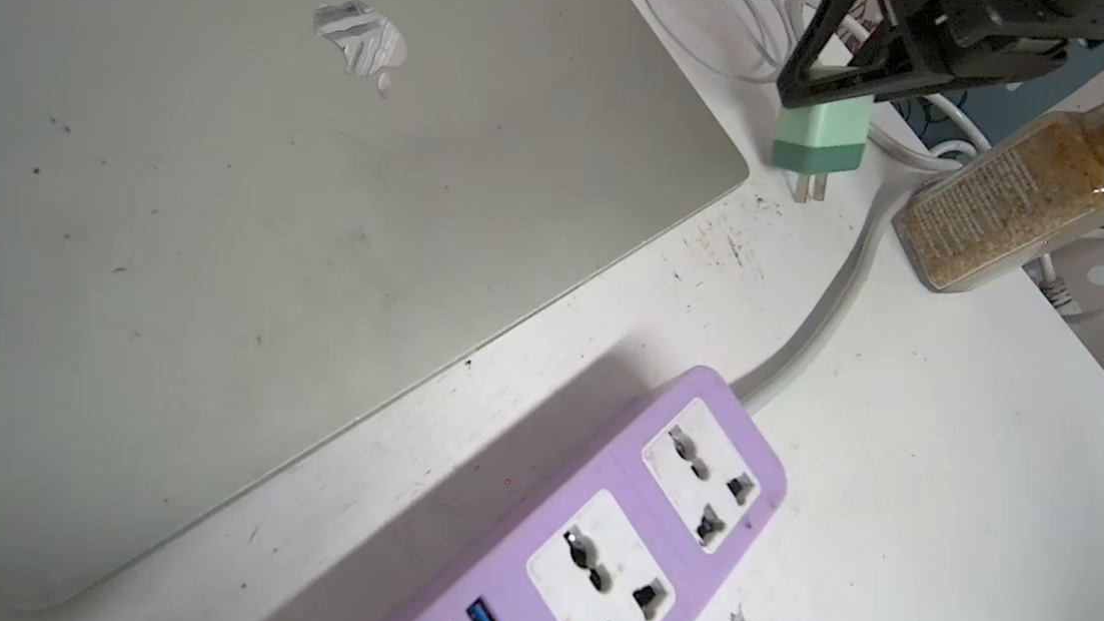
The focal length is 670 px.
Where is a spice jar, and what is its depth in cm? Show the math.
Position in the image: (1036, 195)
Endpoints: (1021, 130), (1075, 240)
Span in pixels = √((1075 − 1021)² + (240 − 130)²) = 123 px
Real span ≈ 5.5 cm
Depth = focal length × real span ÷ span in pixels = 670 × 5.5 ÷ 123 = 30.0 cm
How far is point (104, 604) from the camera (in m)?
0.147
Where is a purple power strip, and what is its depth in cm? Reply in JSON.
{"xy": [598, 601], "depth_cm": 16.8}
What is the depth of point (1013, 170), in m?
0.324
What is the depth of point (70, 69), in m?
0.179
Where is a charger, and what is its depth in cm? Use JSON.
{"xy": [818, 138], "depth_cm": 29.3}
